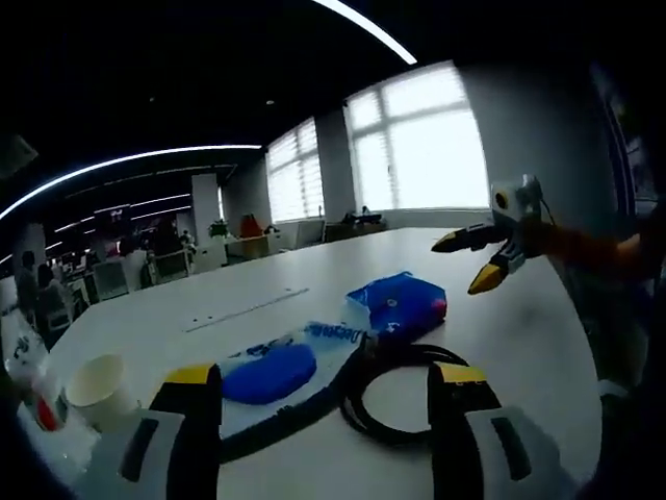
1. What's the distance to the spot at <300, 290> from the camera position?
518 mm
2. what is distance of the spot at <352, 322> to the camera
298 mm
3. Depth reading at the spot at <158, 255>?
2074 mm
4. Depth check: which is nearer the camera, the spot at <161, 307> or the spot at <364, 307>?
the spot at <364, 307>
5. Compute the depth of the spot at <304, 185> in camera coordinates.
3844 mm
